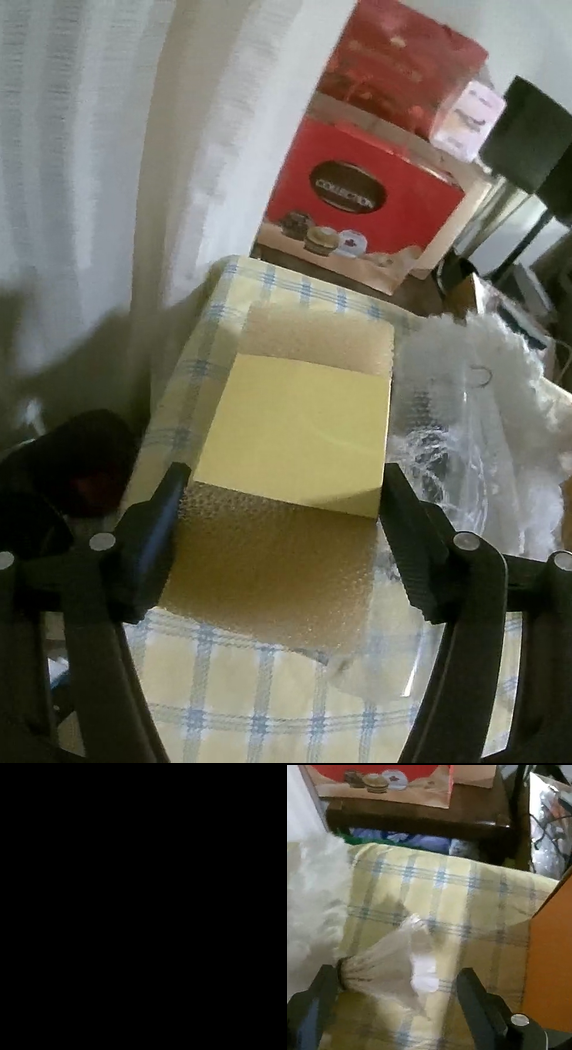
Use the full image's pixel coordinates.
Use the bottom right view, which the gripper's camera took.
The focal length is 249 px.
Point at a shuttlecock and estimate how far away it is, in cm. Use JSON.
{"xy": [379, 968], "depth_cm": 14.4}
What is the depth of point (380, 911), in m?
0.21
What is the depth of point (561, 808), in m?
0.41
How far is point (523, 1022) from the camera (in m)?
0.07
